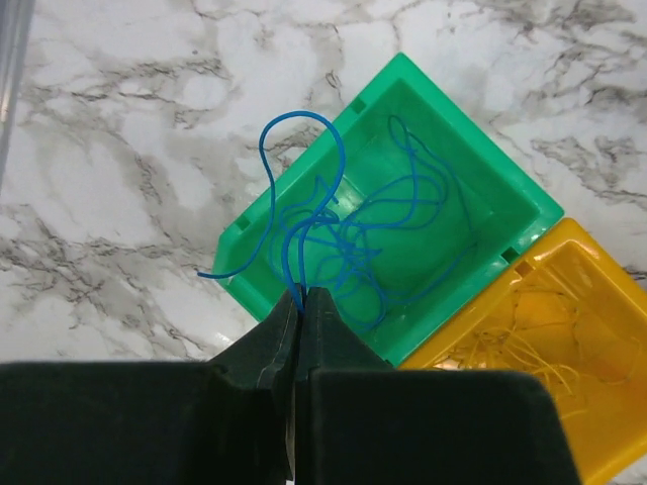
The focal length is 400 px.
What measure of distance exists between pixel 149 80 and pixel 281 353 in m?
0.298

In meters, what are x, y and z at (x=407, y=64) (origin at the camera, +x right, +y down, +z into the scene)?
(0.042, -0.094, 0.202)

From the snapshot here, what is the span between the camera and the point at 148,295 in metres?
0.319

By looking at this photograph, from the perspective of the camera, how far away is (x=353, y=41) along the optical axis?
28.4cm

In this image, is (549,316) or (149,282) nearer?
(549,316)

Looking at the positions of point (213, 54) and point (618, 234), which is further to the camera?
point (213, 54)

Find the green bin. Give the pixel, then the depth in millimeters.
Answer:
[504, 188], 212 millimeters

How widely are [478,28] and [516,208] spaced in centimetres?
14.1

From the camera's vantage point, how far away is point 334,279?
295 mm

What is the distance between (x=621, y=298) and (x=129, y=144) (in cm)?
34.3

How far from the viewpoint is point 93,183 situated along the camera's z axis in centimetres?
31.8

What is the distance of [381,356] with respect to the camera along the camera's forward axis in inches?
8.57

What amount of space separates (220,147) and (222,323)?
0.137 metres

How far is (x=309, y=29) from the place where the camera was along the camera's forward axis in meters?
0.287

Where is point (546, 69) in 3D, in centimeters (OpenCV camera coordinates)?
(15.1, -12.2, 26.8)

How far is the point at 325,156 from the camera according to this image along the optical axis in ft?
0.706

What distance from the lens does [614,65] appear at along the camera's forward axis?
26.3cm

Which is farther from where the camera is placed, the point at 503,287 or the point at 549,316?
the point at 549,316
